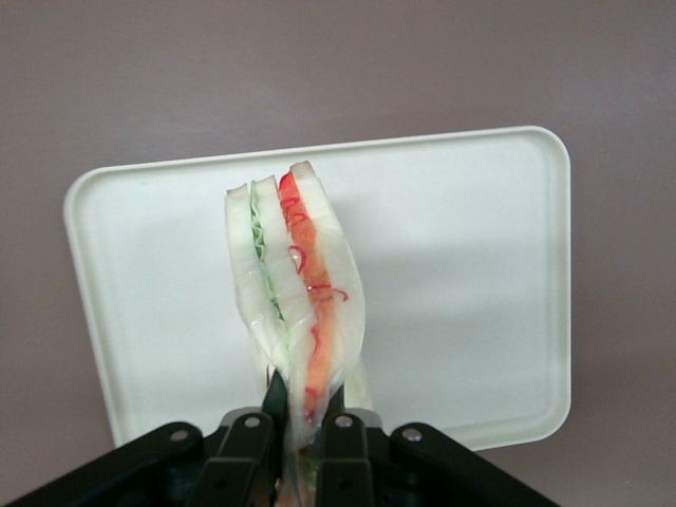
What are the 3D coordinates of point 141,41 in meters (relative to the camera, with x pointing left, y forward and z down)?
(0.142, 0.289, -0.154)

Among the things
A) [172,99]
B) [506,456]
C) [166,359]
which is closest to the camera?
[172,99]

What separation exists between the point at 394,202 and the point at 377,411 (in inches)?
6.92

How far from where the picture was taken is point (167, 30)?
28.9 cm

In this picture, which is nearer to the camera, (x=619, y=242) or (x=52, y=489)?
(x=52, y=489)

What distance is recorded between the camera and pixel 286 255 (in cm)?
17.6

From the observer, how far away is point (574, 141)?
1.075 feet

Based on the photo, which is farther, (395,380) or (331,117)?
(395,380)

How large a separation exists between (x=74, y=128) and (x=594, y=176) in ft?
1.322

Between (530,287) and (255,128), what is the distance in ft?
0.842

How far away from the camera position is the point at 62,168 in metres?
0.297

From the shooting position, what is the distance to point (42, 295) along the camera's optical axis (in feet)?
1.016

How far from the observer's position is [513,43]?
0.312m

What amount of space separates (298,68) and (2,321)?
0.294m

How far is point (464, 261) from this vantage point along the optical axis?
333 mm

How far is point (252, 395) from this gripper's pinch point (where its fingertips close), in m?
0.190

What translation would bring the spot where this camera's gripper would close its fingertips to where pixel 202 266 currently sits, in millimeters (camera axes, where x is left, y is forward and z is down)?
(94, 151, -46)

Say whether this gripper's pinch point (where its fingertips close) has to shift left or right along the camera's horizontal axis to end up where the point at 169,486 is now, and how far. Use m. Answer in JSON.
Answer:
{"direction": "left", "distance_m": 0.032}

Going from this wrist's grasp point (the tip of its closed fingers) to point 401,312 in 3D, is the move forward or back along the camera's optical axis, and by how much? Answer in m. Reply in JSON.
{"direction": "forward", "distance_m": 0.172}

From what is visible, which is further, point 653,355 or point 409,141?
point 653,355

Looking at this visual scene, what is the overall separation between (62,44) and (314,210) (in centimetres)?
24.3

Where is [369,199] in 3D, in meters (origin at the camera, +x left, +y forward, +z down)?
(-0.022, 0.318, -0.047)

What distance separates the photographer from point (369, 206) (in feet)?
1.048

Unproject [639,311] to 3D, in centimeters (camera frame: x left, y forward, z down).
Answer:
(-26.2, 35.7, 4.6)

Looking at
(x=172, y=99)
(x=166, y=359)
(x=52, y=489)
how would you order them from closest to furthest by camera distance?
(x=52, y=489), (x=172, y=99), (x=166, y=359)

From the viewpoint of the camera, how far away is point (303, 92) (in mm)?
304

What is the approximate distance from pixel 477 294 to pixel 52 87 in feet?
1.165
